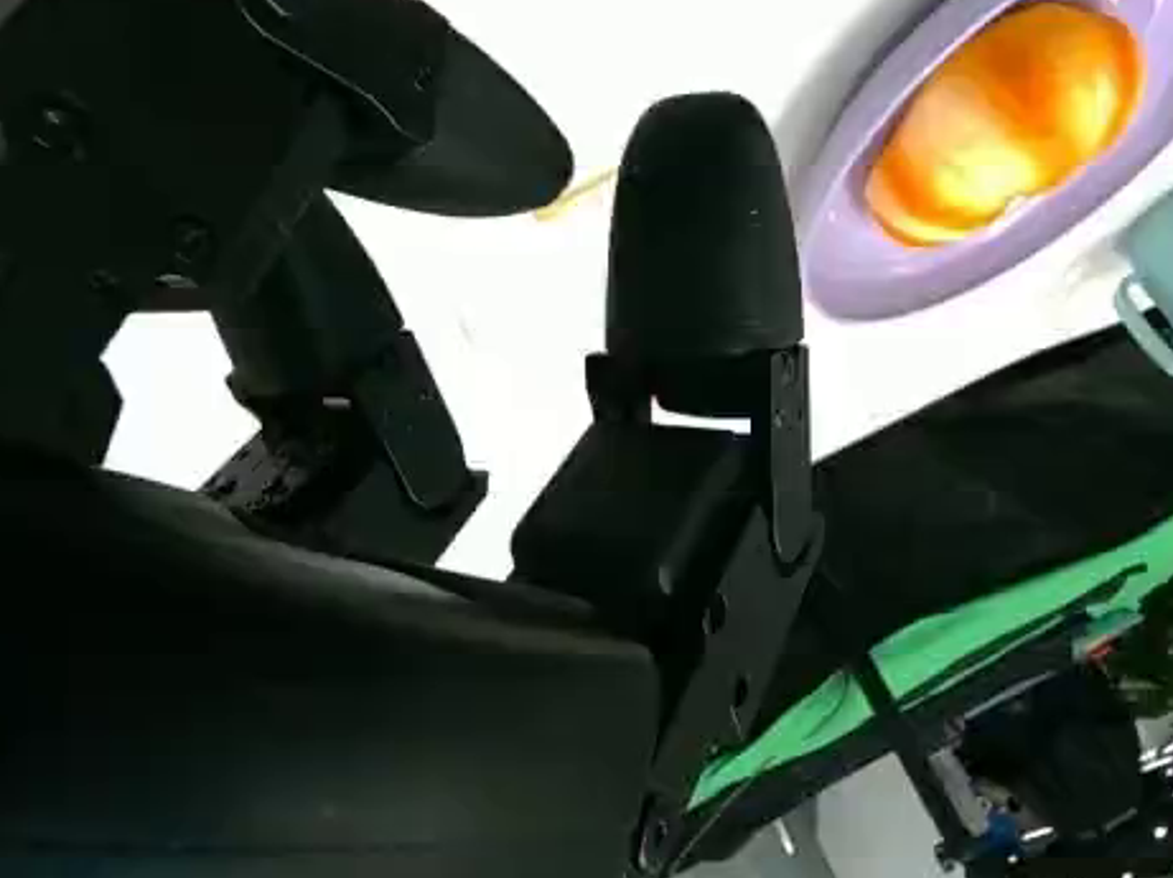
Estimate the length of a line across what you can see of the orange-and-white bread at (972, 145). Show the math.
True size ≈ 10.3 cm
Endpoints: (876, 223), (1123, 26)
Size in the image = √((1123 − 876)² + (223 − 26)²) = 316 px
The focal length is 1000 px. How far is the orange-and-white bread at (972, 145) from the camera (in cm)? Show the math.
Depth = focal length × true size ÷ size in the image = 1000 × 10.3 ÷ 316 = 32.6 cm
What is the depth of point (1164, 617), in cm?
362.3
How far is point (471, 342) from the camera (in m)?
0.34
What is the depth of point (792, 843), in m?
1.77
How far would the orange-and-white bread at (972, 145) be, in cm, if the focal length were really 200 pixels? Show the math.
Depth = focal length × true size ÷ size in the image = 200 × 10.3 ÷ 316 = 6.5 cm
